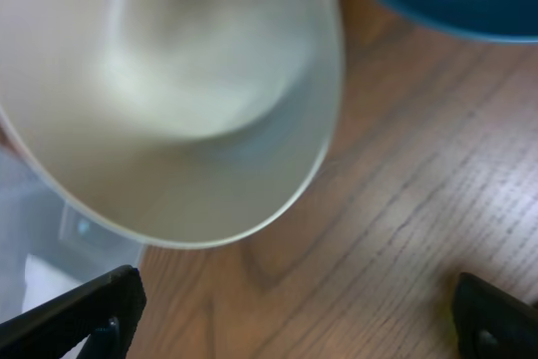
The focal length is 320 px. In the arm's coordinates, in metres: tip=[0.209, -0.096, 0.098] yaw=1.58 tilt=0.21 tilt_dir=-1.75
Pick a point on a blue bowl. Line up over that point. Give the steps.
Blue bowl: at (491, 20)
Where the gripper would land: (331, 166)
Offset right in the image ≈ 0.058 m
Offset up in the image ≈ 0.077 m
Image right, in the arm's axes = (cos(yaw), sin(yaw)) = (cos(1.58), sin(1.58)) = (-0.009, 1.000)
Image up, in the arm's axes = (-sin(yaw), cos(yaw)) = (-1.000, -0.009)
Move = offset right · image right + offset up · image up = 0.058 · (-0.009, 1.000) + 0.077 · (-1.000, -0.009) = (-0.078, 0.057) m
Target = tip + move = (0.209, -0.096) + (-0.078, 0.057) = (0.131, -0.039) m
Length of the move = √((-0.078)² + 0.057²) = 0.097 m
Lined up before moving (within 0.02 m)? 0.097 ≥ 0.02, so no
